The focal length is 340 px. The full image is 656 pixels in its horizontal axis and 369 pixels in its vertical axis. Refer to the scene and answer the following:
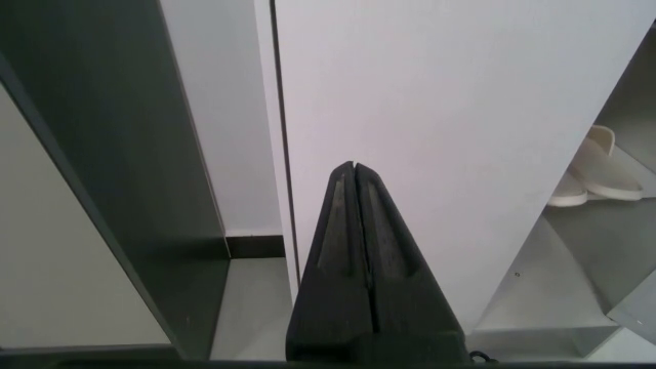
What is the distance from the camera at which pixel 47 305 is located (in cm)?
37.8

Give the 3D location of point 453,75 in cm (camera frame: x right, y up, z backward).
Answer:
(7.8, 7.0, -21.0)

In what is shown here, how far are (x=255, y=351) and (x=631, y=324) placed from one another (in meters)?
0.556

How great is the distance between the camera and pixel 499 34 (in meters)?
0.195

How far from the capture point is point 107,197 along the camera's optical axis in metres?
0.304

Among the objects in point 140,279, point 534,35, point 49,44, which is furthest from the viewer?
point 140,279

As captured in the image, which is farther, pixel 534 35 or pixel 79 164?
pixel 79 164

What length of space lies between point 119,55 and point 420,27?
11.37 inches

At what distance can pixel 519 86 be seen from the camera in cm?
21.7

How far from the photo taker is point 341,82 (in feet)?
0.685

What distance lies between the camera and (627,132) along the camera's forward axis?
442mm

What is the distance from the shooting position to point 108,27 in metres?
0.309

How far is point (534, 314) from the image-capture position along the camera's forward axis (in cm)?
48.7

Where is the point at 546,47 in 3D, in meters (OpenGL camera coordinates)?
(0.131, 0.084, -0.201)

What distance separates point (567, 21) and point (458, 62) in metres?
0.062

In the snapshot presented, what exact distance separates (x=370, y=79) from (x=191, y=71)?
1.116 ft

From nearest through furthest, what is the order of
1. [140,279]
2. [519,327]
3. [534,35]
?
[534,35] → [140,279] → [519,327]

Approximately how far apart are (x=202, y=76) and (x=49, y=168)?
25.7 cm

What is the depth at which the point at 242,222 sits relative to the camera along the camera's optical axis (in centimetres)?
65.2

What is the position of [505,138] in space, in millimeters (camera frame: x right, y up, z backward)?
(128, 36, -243)

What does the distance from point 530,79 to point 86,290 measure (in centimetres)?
44.7

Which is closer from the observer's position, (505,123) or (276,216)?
(505,123)

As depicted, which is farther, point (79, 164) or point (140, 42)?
point (140, 42)
